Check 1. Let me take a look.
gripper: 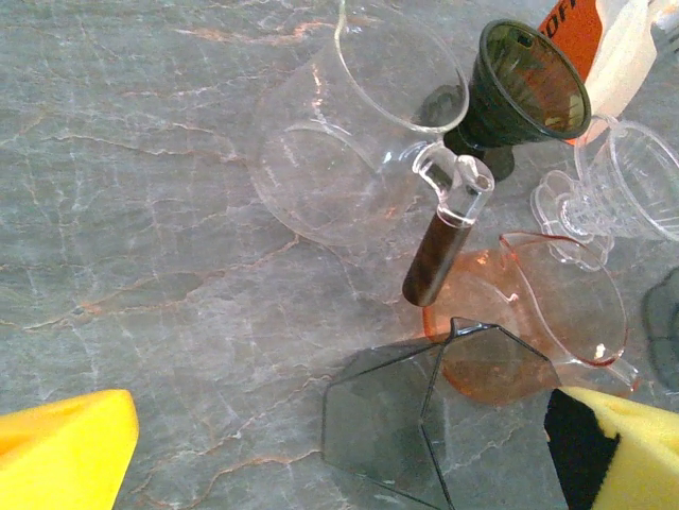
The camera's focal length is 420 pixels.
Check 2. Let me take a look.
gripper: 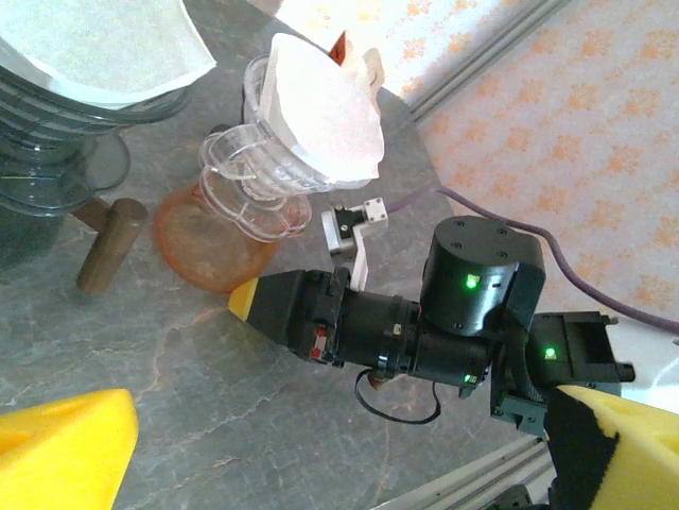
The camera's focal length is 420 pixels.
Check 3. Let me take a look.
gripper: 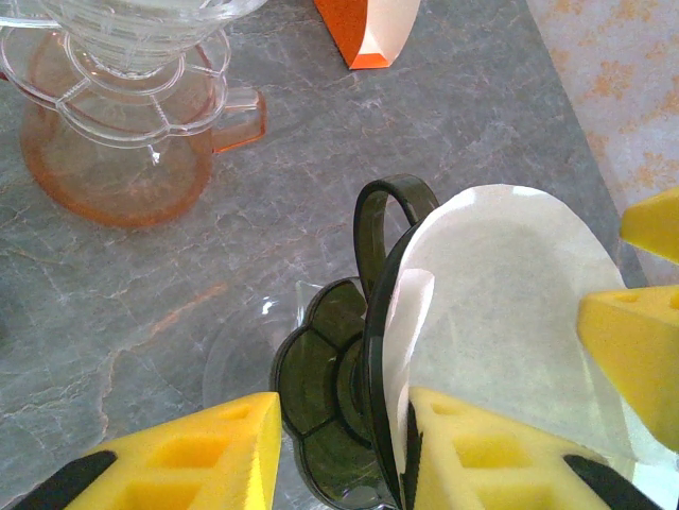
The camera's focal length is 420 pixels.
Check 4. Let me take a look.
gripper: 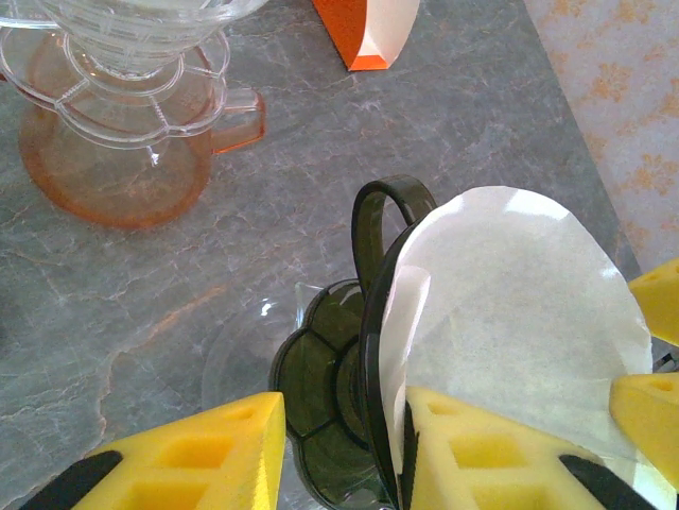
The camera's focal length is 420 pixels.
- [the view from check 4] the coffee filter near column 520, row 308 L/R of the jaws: right
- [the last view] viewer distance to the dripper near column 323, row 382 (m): 0.164
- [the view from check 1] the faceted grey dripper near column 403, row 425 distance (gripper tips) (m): 0.085
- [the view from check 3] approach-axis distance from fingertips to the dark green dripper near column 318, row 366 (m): 0.060
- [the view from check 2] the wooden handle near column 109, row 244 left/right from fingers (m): left 0.132
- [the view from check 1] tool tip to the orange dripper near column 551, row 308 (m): 0.191
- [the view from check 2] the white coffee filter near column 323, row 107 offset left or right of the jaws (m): left 0.010
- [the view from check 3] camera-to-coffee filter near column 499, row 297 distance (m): 0.137
